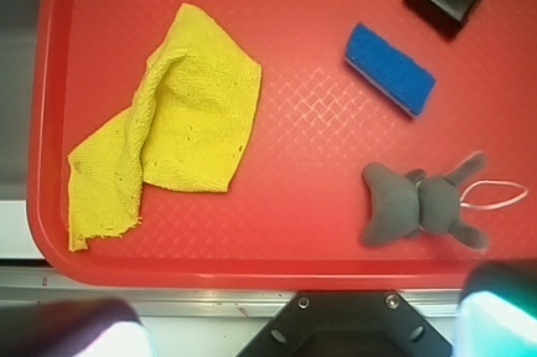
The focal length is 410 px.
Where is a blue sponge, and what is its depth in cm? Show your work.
Pixel: (390, 67)
Edge pixels: (350, 38), (427, 100)
Apparent span = sqrt((427 - 350)^2 + (100 - 38)^2) = 99 px
True span ≈ 6.9 cm
Distance from the camera = focal length * true span / apparent span = 410 * 6.9 / 99 = 28.6 cm
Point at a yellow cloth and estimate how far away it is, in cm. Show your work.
Pixel: (171, 124)
Edge pixels: (99, 237), (241, 48)
Apparent span = sqrt((241 - 99)^2 + (237 - 48)^2) = 236 px
True span ≈ 17.0 cm
Distance from the camera = focal length * true span / apparent span = 410 * 17.0 / 236 = 29.5 cm
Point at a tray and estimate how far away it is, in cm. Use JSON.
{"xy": [308, 264], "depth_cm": 28.7}
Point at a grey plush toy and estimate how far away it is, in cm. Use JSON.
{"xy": [421, 203], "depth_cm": 26.5}
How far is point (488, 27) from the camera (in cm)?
30.8
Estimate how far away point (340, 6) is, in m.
0.306
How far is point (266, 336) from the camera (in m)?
0.272
